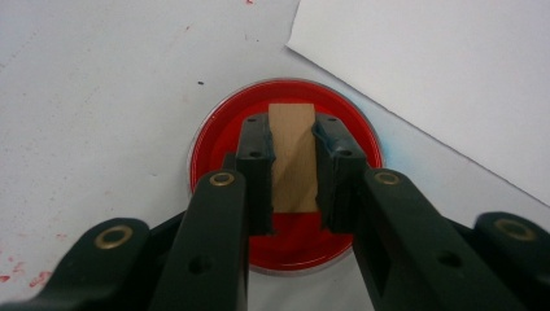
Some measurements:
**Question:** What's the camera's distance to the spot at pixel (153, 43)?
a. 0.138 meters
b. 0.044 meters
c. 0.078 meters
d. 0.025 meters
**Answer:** a. 0.138 meters

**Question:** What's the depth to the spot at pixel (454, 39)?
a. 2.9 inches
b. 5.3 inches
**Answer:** b. 5.3 inches

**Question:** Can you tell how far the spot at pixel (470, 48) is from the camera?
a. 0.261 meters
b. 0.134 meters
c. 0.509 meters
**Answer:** b. 0.134 meters

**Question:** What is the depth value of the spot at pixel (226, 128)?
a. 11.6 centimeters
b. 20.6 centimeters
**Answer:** a. 11.6 centimeters

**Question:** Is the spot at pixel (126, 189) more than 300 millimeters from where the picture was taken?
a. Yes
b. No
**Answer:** b. No

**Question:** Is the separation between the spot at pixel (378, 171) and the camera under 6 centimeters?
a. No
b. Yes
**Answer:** a. No

